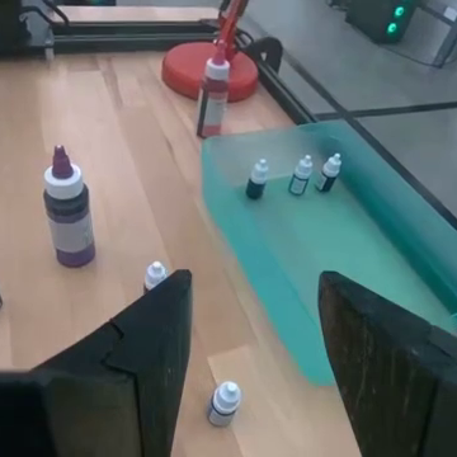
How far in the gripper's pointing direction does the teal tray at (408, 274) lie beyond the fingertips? 0.279 m.
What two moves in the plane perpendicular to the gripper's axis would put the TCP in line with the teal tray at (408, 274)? 0.184 m right, 0.136 m down.
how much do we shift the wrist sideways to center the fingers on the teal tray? 0.184 m right.
